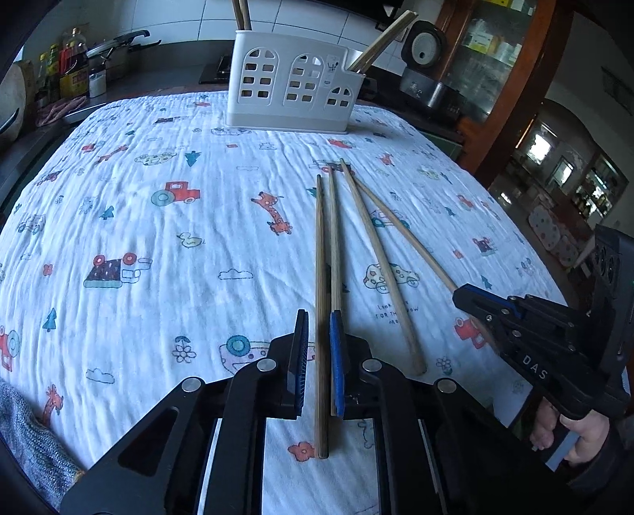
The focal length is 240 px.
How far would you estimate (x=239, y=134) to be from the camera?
27.7cm

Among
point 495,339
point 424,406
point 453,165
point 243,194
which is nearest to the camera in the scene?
point 424,406

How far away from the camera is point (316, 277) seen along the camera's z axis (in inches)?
6.47

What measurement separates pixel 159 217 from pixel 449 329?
0.24 metres

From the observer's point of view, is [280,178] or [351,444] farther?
[280,178]

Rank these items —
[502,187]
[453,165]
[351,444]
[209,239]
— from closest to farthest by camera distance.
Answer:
[351,444], [209,239], [453,165], [502,187]

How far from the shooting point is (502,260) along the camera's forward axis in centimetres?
25.2

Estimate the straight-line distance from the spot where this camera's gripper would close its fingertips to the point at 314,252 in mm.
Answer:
62

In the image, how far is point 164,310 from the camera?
0.394ft

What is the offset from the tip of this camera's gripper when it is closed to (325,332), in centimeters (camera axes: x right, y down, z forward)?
(0.4, 1.0, 0.9)

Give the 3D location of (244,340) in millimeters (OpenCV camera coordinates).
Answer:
(-42, 46, 125)

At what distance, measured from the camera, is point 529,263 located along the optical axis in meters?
0.28

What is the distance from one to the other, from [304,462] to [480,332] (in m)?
0.17

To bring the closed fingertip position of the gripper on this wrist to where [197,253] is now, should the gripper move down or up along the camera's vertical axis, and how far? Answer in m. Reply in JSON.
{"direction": "up", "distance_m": 0.037}

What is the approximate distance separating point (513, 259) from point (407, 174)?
0.20 m

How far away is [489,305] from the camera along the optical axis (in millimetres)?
147

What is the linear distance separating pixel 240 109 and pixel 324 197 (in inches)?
7.33

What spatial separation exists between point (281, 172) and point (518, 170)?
5.59 m

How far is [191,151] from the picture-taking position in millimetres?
226

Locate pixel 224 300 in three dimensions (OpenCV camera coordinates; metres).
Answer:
(-0.057, 0.027, 0.137)

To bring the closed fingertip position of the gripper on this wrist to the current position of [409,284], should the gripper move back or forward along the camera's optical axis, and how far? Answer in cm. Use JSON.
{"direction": "forward", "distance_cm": 5.1}

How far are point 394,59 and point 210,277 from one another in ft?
4.80

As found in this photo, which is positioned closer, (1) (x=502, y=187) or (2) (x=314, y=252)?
(2) (x=314, y=252)

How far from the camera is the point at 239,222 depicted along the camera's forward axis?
17.9 centimetres

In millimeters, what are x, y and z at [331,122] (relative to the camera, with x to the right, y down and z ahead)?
(17, -203, 333)

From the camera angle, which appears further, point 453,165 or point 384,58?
point 384,58

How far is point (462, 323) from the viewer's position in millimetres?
169
